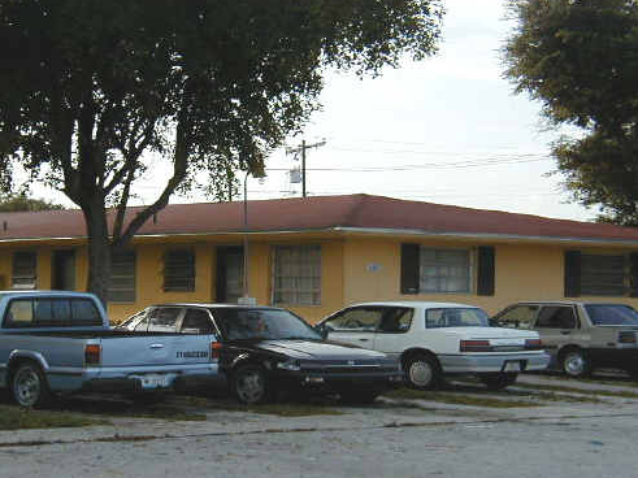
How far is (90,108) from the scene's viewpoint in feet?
66.4

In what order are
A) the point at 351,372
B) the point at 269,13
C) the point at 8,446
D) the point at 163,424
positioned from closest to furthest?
1. the point at 8,446
2. the point at 163,424
3. the point at 351,372
4. the point at 269,13

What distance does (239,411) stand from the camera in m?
14.2

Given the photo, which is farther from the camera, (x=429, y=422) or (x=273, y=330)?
(x=273, y=330)

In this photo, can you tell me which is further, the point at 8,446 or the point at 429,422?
the point at 429,422

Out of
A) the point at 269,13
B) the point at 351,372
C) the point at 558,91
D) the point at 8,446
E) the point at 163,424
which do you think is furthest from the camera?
the point at 558,91

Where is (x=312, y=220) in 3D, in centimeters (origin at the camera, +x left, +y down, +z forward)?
(15, -44, 2528)

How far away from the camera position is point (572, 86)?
125 ft

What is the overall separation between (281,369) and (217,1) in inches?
263

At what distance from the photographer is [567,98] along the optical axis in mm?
38273

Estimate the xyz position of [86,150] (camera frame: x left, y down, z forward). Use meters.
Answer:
(4.46, -1.71, 20.63)

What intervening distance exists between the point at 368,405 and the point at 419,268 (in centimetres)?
1128

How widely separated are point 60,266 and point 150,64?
562 inches

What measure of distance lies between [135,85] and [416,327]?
254 inches

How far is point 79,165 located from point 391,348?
7.34 m

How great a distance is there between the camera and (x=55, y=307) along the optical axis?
48.8 feet

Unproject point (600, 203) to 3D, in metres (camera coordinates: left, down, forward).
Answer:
(-11.10, -1.41, 42.64)

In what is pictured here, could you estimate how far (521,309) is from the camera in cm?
2191

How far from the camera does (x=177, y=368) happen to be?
13602mm

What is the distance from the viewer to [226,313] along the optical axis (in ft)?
52.5

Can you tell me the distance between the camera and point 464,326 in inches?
705

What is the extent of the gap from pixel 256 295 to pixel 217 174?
5788 millimetres

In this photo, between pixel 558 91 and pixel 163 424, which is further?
pixel 558 91
